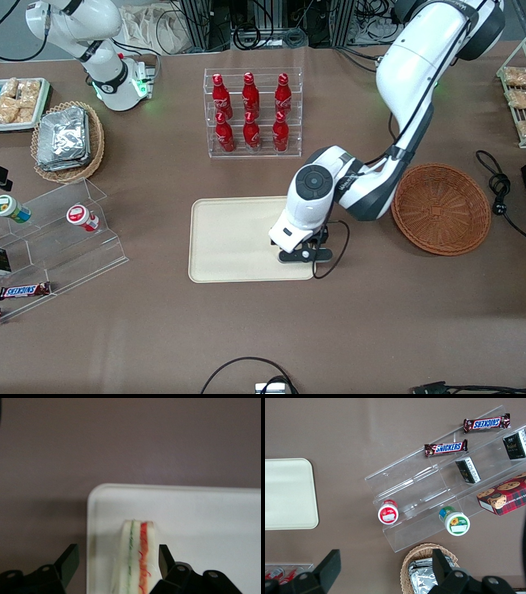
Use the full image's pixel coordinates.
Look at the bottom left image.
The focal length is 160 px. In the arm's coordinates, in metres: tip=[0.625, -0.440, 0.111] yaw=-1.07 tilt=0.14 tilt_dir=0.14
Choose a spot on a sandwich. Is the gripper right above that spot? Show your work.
Sandwich: at (136, 559)
Spot straight below the gripper: (120, 526)
Gap right in the picture ≈ 0.021 m
Gap up in the picture ≈ -0.036 m
Picture right, in the arm's axes = (cos(yaw), sin(yaw)) = (cos(-1.07), sin(-1.07)) = (0.480, -0.877)
Picture up, in the arm's axes = (-sin(yaw), cos(yaw)) = (0.877, 0.480)
Move = gap right · picture right + gap up · picture up = 0.021 · (0.480, -0.877) + (-0.036) · (0.877, 0.480) = (-0.021, -0.036) m
Goal = tip + move = (0.625, -0.440) + (-0.021, -0.036) = (0.604, -0.476) m
Length of the move = √((-0.021)² + (-0.036)²) = 0.042 m
Lined up (within 0.02 m)? 0.042 ≥ 0.02, so no
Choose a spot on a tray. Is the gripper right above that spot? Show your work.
Tray: at (204, 516)
Spot straight below the gripper: (120, 526)
Gap right in the picture ≈ 0.147 m
Gap up in the picture ≈ 0.014 m
Picture right, in the arm's axes = (cos(yaw), sin(yaw)) = (cos(-1.07), sin(-1.07)) = (0.480, -0.877)
Picture up, in the arm's axes = (-sin(yaw), cos(yaw)) = (0.877, 0.480)
Move = gap right · picture right + gap up · picture up = 0.147 · (0.480, -0.877) + 0.014 · (0.877, 0.480) = (0.083, -0.122) m
Goal = tip + move = (0.625, -0.440) + (0.083, -0.122) = (0.708, -0.562) m
Length of the move = √(0.083² + (-0.122)²) = 0.148 m
Lined up (within 0.02 m)? 0.148 ≥ 0.02, so no
